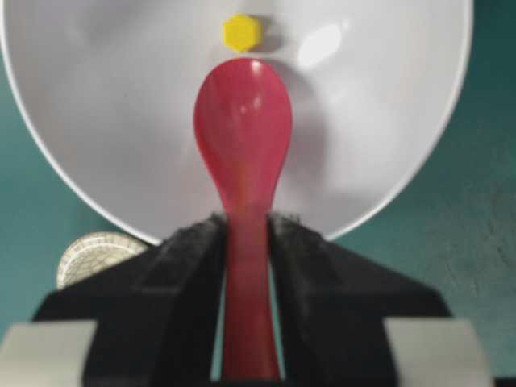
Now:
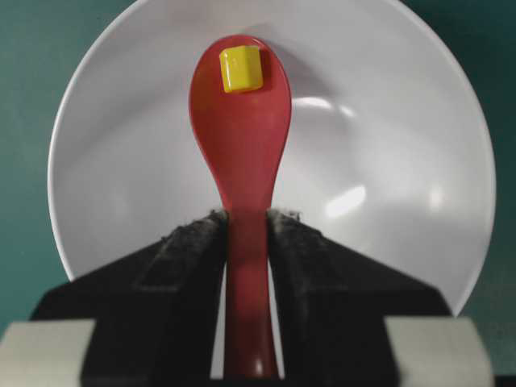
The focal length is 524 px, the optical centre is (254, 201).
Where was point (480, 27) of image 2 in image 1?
out of view
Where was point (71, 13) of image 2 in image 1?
out of view
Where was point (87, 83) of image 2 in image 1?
out of view
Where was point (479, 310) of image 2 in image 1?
[468, 139]
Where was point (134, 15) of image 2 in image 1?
out of view
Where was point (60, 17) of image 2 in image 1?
out of view
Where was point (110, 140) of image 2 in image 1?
out of view
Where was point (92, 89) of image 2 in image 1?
out of view
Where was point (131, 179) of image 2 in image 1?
out of view
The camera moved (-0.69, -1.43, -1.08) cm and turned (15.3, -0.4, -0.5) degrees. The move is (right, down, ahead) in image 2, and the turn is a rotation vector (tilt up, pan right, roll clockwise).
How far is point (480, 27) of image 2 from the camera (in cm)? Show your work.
Same point in image 1: out of view, so can't triangulate
Estimated depth: about 21.6 cm
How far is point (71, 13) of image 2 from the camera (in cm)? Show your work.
Same point in image 1: out of view, so can't triangulate
Estimated depth: about 24.7 cm
